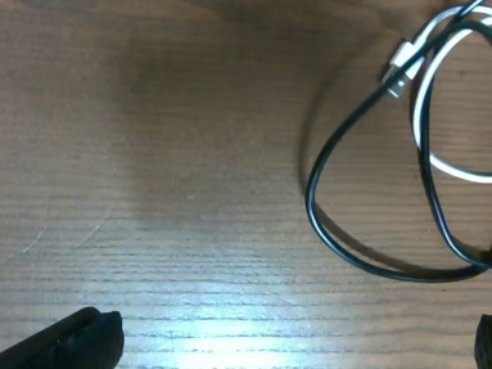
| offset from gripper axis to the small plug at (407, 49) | 5.5 cm right, 4.1 cm up |
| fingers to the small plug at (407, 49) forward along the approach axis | 15.3 cm |
